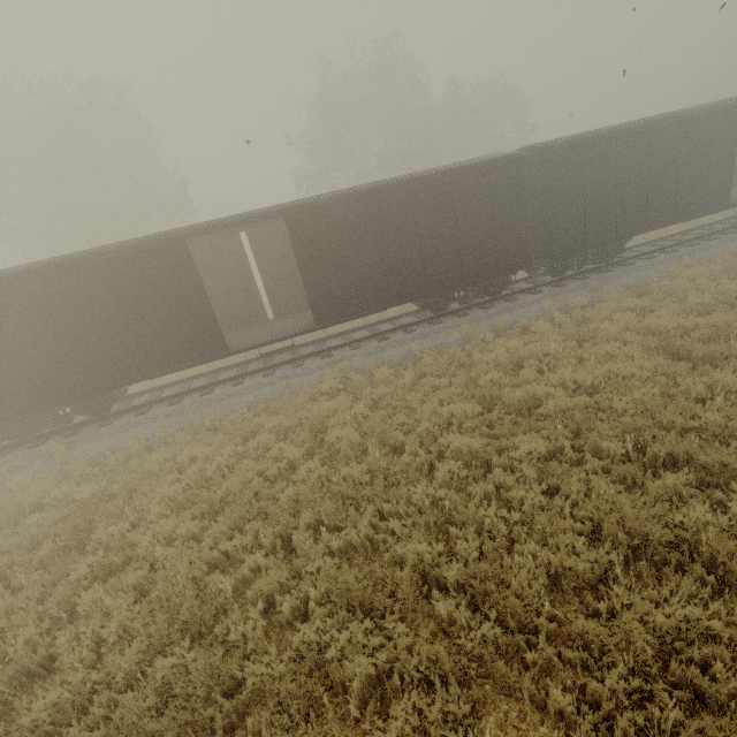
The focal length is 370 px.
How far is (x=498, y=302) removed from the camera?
14.1 metres

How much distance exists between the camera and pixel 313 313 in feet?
38.2

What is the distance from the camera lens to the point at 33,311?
9.82 m

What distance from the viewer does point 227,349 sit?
1133 centimetres

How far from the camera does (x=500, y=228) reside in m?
12.4

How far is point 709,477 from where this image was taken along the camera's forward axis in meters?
5.23

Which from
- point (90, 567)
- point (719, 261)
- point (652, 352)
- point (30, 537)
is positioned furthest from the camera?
point (719, 261)

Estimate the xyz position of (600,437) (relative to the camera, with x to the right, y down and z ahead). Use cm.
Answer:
(386, 114, 612)

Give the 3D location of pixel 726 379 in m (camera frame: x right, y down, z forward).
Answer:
(6.55, 0.20, 6.75)

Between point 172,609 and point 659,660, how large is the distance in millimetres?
5762

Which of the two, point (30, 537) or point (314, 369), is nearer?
point (30, 537)

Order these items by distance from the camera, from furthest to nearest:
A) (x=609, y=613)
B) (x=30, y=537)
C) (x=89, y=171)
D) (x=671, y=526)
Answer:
1. (x=89, y=171)
2. (x=30, y=537)
3. (x=671, y=526)
4. (x=609, y=613)

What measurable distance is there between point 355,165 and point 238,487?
97.9ft

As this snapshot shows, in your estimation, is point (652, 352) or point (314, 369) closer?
point (652, 352)

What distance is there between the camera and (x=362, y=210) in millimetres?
11070

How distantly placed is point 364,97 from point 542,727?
3352cm

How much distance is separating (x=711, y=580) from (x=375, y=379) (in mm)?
7588

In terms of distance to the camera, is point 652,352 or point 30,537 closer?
point 30,537

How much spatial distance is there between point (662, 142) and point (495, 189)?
21.6 feet

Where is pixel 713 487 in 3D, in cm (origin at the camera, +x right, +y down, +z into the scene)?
(486, 168, 520)

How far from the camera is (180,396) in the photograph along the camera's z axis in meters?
12.3

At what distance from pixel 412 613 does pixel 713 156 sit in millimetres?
18546

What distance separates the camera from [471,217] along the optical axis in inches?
472
